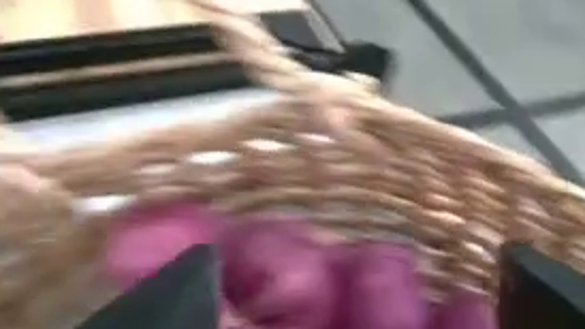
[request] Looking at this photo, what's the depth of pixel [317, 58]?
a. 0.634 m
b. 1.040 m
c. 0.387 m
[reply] a
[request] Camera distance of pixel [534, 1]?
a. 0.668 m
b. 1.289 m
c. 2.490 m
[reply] c
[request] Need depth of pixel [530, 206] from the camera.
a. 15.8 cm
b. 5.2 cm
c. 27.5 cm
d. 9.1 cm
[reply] c
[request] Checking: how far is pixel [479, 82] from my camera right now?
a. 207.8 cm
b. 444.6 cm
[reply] a
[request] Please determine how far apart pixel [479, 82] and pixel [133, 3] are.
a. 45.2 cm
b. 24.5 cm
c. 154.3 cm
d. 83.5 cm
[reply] c
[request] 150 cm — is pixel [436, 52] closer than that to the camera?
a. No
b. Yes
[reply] a
